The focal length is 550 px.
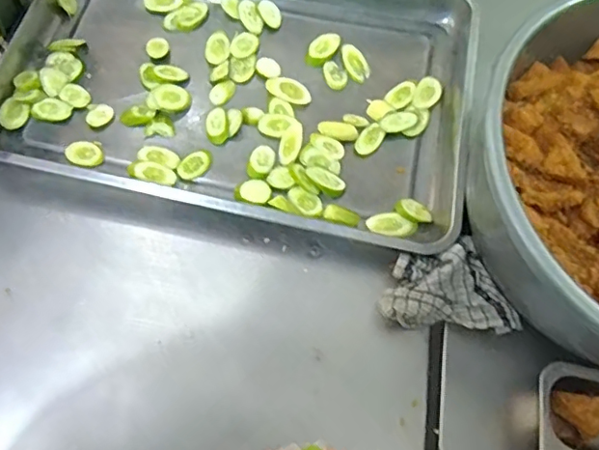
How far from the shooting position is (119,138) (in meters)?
0.693

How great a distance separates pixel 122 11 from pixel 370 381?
612 millimetres

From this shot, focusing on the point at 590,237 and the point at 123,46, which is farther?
the point at 123,46

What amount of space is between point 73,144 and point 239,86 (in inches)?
8.95

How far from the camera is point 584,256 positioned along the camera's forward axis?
57.5 centimetres

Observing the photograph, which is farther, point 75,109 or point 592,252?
point 75,109

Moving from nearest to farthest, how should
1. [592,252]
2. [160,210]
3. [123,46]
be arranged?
[592,252] → [160,210] → [123,46]

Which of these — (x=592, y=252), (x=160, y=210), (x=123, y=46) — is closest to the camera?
(x=592, y=252)

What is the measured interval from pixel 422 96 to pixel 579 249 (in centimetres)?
27.5

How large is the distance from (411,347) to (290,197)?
0.220 m

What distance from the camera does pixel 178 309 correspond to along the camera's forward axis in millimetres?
614

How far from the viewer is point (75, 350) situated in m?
0.586

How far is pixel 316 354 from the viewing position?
0.602 meters

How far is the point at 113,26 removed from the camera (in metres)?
0.774

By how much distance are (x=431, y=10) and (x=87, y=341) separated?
0.622 m

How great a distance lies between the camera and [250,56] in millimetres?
755

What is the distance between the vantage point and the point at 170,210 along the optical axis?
65.4 centimetres

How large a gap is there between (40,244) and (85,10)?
14.37 inches

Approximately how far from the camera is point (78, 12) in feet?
2.582

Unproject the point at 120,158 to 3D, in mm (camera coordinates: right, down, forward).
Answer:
(-225, -83, 683)

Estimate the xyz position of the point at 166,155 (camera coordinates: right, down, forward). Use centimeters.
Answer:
(-16.7, -8.6, 68.3)

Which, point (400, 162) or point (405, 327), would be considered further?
point (400, 162)

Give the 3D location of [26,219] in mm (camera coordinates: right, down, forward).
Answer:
(-326, -6, 646)
